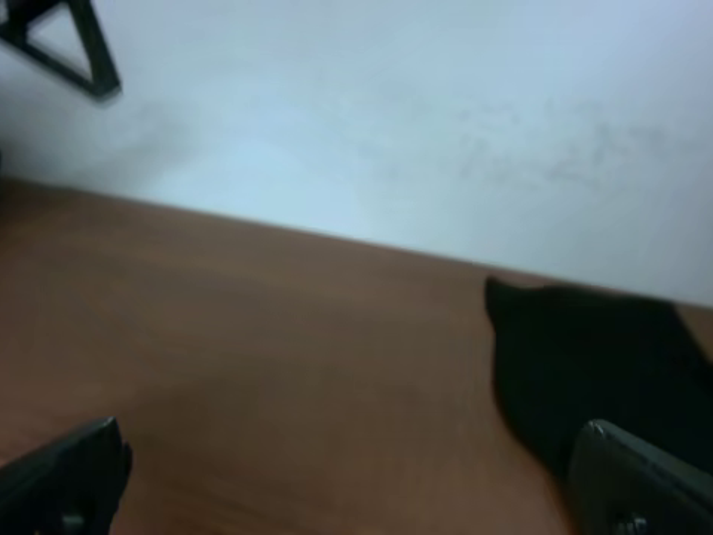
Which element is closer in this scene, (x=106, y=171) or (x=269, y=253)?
(x=269, y=253)

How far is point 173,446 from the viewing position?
1.146 feet

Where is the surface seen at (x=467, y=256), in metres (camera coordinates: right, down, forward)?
(0.145, -0.015, 0.635)

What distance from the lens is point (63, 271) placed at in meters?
0.535

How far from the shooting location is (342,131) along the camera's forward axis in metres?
0.590

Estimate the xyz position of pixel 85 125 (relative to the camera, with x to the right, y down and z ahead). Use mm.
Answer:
(-381, -199, 667)

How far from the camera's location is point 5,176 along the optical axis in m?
0.740

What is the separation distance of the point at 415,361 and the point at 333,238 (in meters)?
0.259

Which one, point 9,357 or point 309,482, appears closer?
point 309,482

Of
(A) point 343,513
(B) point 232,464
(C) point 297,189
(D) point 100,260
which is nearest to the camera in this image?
(A) point 343,513

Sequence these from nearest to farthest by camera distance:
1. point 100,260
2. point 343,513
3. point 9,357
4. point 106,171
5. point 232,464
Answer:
point 343,513
point 232,464
point 9,357
point 100,260
point 106,171

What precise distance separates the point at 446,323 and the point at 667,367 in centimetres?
21.0

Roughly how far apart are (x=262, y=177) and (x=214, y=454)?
0.394 m

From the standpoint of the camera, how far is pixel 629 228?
1.854ft

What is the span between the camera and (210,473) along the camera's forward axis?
0.334m

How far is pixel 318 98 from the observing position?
1.892ft

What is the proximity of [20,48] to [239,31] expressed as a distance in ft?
1.194

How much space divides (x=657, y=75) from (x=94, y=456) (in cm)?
57.3

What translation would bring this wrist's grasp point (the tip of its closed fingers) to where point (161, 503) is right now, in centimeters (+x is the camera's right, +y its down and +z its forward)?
(-12.6, 12.0, 21.7)

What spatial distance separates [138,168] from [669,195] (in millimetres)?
678

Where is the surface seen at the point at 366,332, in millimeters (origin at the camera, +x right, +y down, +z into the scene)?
(10, 65, 488)

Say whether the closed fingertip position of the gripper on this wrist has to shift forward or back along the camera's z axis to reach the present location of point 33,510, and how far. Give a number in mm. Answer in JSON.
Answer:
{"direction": "back", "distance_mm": 28}

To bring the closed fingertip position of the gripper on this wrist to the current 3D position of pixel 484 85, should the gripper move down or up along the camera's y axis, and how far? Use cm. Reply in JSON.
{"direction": "up", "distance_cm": 23.3}

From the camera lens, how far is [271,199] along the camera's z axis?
660 millimetres

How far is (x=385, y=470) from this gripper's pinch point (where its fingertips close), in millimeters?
279

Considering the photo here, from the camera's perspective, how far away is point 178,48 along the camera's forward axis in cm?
58.4
